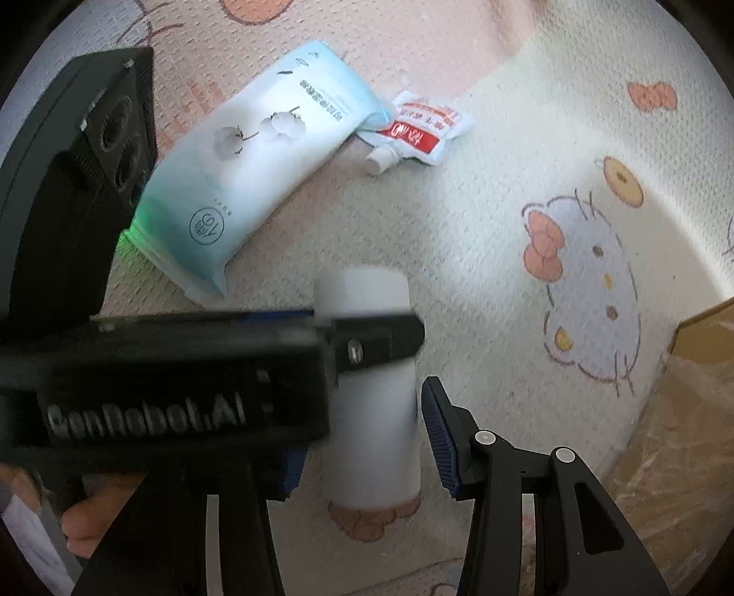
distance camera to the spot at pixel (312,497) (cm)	14.4
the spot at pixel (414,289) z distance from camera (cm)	17.5
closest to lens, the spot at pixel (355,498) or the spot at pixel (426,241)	spot at pixel (355,498)
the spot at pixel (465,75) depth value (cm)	19.6
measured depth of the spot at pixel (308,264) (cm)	17.9
